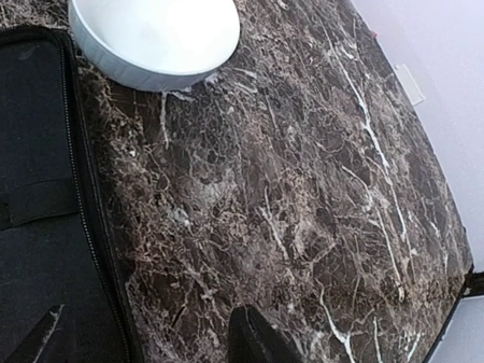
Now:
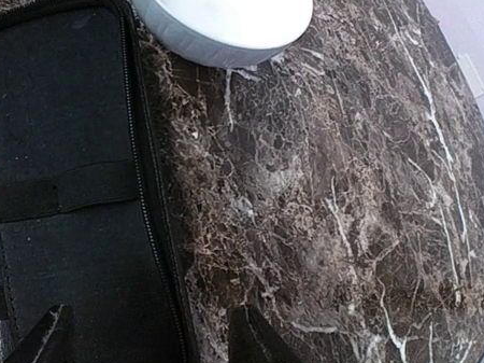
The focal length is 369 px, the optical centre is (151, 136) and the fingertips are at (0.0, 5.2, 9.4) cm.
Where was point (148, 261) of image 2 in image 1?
[90, 268]
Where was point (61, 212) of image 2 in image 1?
[12, 226]
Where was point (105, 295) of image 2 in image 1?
[54, 300]
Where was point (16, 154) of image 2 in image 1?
out of view
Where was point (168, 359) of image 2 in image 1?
[114, 356]
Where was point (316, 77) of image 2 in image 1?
[249, 94]
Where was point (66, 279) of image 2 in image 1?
[19, 286]
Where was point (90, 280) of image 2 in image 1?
[41, 286]
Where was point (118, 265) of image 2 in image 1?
[65, 272]
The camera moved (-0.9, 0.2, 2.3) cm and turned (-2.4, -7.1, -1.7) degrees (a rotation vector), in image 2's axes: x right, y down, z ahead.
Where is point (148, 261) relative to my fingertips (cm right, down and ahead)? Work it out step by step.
In image 1: (90, 268)
Lens distortion: too large to triangulate
Estimated depth ≈ 16.4 cm
Right of the camera ≈ -0.2 cm
Down from the camera ≈ 5.8 cm
Offset = (right, down, depth) − fingertips = (-0.2, 5.8, 16.4) − (0.0, 5.2, 9.4) = (-0.2, 0.6, 7.0) cm
Between the fingers? no
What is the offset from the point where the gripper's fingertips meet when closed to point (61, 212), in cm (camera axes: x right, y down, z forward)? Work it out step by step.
In image 1: (12, 226)
Lens distortion: too large to triangulate
Estimated depth ≈ 17.2 cm
Right of the camera ≈ -4.3 cm
Down from the camera ≈ 3.7 cm
Offset = (right, down, depth) − fingertips = (-4.3, 3.7, 17.2) − (0.0, 5.2, 9.4) = (-4.3, -1.5, 7.8) cm
Between the fingers? no
